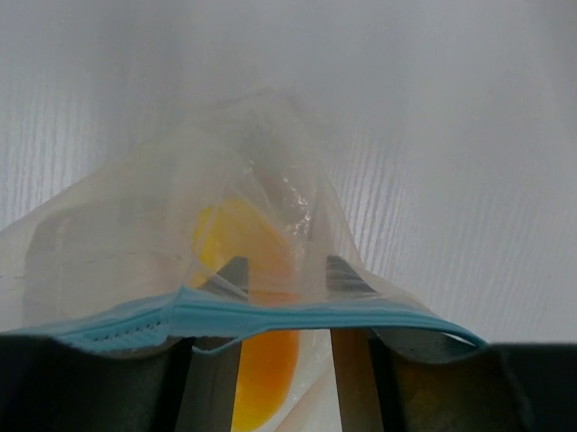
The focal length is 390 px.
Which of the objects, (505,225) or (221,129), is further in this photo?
(505,225)

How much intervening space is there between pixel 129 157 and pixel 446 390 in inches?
7.98

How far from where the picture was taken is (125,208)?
216mm

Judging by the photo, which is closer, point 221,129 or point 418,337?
point 418,337

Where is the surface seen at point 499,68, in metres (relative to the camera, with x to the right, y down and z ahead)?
(0.119, -0.084, 0.215)

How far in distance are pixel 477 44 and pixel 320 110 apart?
0.314 ft

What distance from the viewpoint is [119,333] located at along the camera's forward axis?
7.7cm

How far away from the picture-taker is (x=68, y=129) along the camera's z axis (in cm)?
20.6

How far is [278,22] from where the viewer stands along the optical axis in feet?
0.666

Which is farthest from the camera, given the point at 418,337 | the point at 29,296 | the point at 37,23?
the point at 29,296

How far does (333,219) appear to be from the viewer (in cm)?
22.1

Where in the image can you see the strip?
(305, 318)

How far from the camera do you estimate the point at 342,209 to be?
0.224m

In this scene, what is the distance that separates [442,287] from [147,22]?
224mm

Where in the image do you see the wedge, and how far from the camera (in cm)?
[237, 243], 22.2 cm

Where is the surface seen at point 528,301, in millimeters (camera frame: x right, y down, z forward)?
(153, 54, 244)

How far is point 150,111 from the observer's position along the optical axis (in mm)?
207

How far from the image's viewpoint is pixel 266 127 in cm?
21.1

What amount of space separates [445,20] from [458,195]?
0.322 ft
